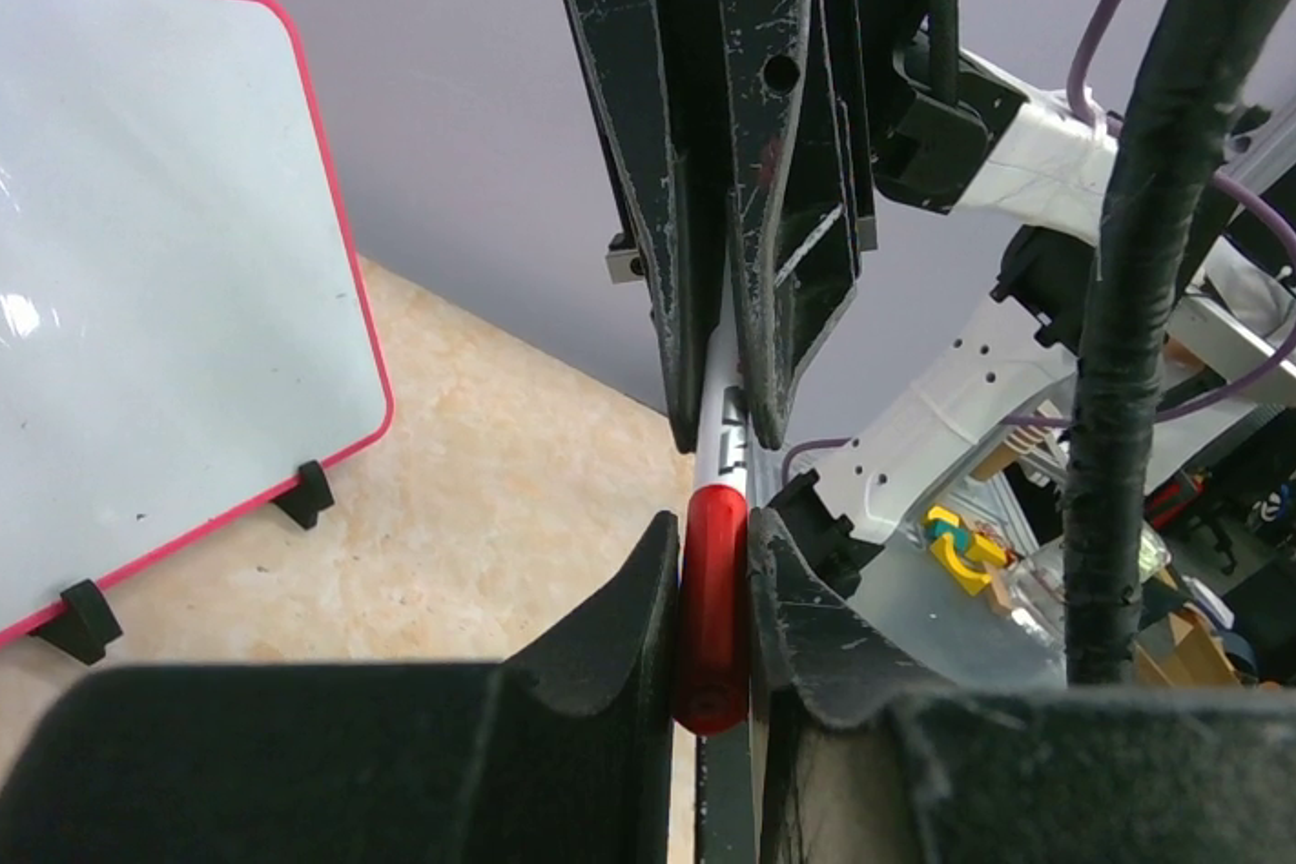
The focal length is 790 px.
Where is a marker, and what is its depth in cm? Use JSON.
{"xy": [709, 708], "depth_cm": 11.4}
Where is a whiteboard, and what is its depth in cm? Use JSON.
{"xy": [157, 367], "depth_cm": 40.2}
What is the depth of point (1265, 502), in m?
4.167
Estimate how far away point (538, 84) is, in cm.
73.3
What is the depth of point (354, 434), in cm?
52.7
